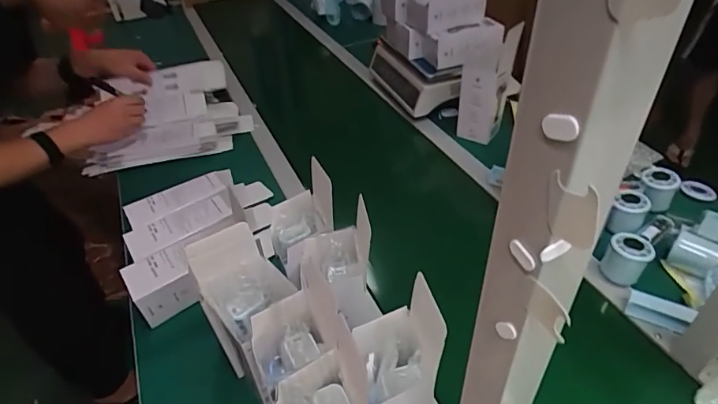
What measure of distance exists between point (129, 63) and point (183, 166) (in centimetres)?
26.6

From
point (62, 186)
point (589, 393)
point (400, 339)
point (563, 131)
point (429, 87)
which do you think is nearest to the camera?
point (563, 131)

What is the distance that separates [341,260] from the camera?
0.529 m

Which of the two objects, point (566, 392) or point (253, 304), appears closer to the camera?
point (253, 304)

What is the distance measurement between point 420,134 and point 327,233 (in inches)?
24.96

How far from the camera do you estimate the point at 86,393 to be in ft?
4.325

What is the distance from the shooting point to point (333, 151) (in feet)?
5.080

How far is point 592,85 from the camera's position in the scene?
0.557 feet

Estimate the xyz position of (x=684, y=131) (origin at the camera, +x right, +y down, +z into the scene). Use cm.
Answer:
(138.4, -30.0, 195.3)

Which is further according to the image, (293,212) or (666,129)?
(666,129)

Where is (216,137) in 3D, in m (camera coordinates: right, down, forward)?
(-0.323, -0.146, 1.042)

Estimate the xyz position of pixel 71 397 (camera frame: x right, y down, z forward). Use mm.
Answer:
(-818, 555, 1306)

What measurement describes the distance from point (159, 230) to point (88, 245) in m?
0.916

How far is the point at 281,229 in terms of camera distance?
0.575 meters

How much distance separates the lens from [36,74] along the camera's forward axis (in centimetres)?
107.2

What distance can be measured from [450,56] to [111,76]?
2.465ft

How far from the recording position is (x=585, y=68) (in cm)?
16.9

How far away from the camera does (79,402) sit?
1.309 m

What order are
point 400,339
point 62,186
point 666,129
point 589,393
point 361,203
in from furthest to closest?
point 666,129 → point 62,186 → point 589,393 → point 361,203 → point 400,339

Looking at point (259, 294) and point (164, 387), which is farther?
point (164, 387)

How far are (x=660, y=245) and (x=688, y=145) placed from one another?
63.06 inches

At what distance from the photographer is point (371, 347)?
455 mm

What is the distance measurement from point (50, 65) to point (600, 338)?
1.224 metres
